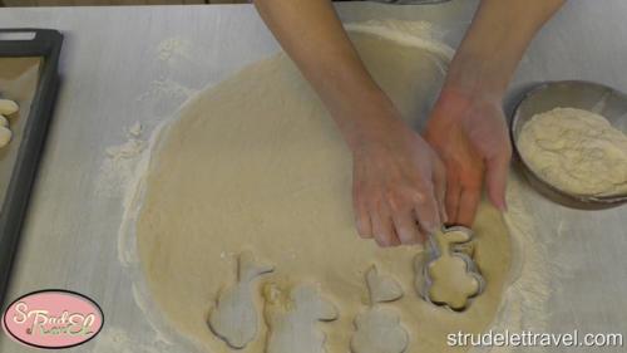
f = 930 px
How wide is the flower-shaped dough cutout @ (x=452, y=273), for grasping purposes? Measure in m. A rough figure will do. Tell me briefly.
In reality, the flower-shaped dough cutout @ (x=452, y=273) is 0.06 meters wide.
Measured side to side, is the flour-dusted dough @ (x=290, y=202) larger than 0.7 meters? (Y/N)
N.
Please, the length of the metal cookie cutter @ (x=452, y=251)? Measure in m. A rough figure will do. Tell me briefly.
Measured along its longest side, the metal cookie cutter @ (x=452, y=251) is about 0.09 meters.
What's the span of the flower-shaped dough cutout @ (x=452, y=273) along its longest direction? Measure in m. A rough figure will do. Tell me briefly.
From one end to the other, the flower-shaped dough cutout @ (x=452, y=273) is roughly 0.09 meters.
